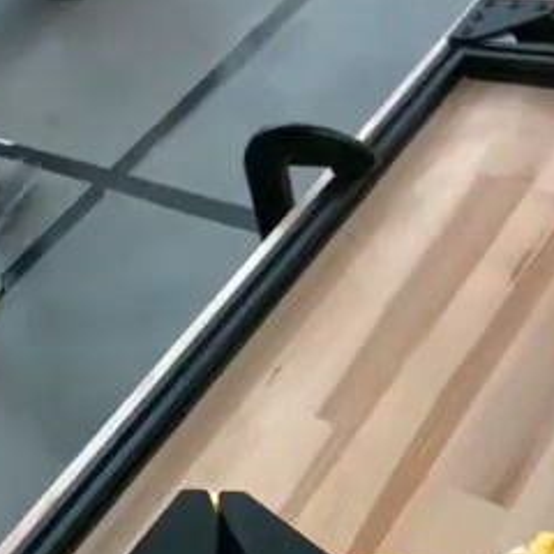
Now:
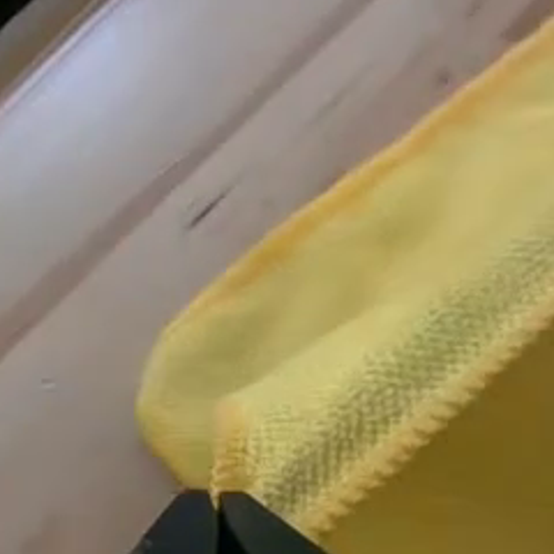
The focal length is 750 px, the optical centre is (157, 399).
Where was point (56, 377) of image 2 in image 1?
out of view
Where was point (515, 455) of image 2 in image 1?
out of view
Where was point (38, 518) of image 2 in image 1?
out of view
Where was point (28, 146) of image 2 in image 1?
out of view
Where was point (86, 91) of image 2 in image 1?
out of view
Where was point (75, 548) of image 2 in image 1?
out of view
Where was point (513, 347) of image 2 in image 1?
out of view
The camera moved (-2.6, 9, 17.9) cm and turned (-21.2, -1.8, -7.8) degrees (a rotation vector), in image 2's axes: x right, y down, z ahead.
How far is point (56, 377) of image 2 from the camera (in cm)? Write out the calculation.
Same point in image 1: out of view, so can't triangulate
Estimated depth ≈ 20.6 cm
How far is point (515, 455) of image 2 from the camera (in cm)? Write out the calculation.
Same point in image 1: out of view, so can't triangulate
Estimated depth ≈ 16.2 cm
